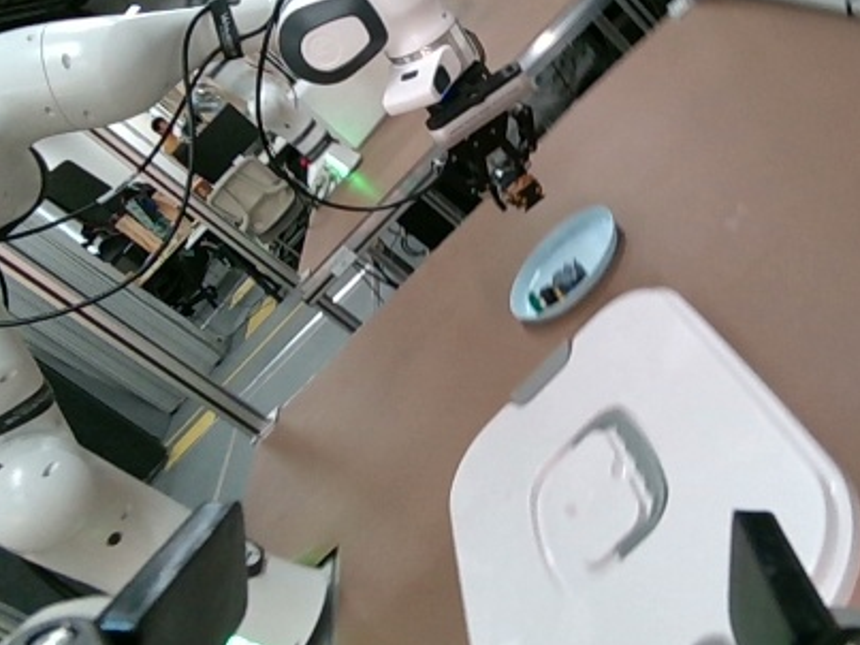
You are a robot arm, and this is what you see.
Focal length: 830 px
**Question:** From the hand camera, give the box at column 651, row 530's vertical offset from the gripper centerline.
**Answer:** down: 14.3 cm

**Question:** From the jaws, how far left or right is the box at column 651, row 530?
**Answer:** right: 7.0 cm

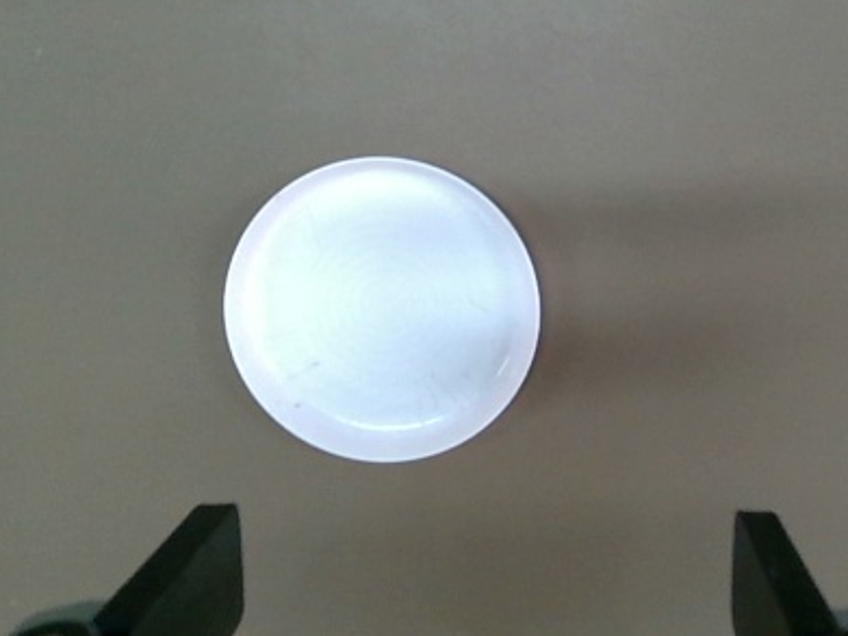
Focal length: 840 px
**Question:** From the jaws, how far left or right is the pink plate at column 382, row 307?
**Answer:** left: 8.7 cm

